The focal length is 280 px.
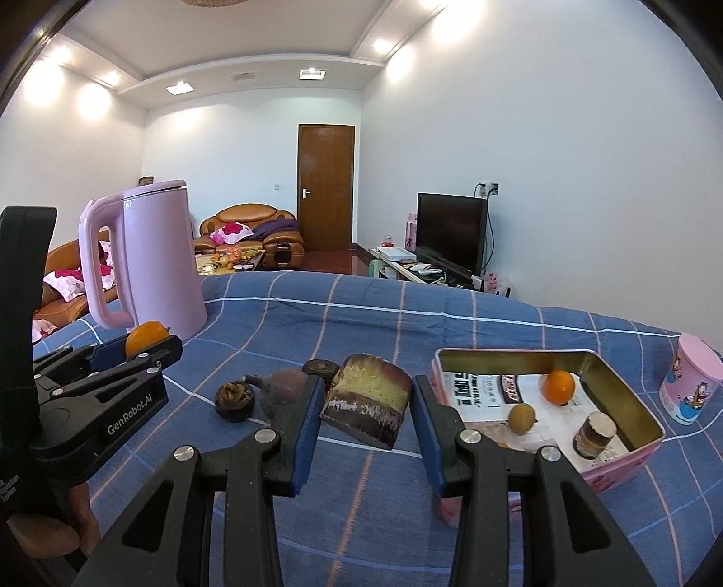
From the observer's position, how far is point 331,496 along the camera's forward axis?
6.03 inches

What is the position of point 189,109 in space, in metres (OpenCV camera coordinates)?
(-2.737, -3.155, 2.807)

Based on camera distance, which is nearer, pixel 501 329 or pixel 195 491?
pixel 195 491

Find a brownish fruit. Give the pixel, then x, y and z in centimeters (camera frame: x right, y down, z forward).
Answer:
[521,419], at (13.1, 9.1, 19.4)

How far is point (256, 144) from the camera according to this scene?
3.418 m

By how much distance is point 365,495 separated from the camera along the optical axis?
15.5cm

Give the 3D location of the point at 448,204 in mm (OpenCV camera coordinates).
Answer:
(542, -687, 1642)

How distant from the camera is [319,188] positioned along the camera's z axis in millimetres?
3965

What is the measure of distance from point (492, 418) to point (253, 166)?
173.15 inches

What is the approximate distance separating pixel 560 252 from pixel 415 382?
4.357 ft

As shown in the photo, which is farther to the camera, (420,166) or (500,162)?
(420,166)

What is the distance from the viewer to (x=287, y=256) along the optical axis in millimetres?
3166

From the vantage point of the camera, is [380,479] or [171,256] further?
[171,256]

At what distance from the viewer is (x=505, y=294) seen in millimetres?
1255

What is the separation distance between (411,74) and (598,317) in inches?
117.56

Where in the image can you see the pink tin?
[633,402]

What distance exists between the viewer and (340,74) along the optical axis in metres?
2.856

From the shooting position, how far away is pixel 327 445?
19.5cm

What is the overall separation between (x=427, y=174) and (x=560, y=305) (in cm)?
158.9
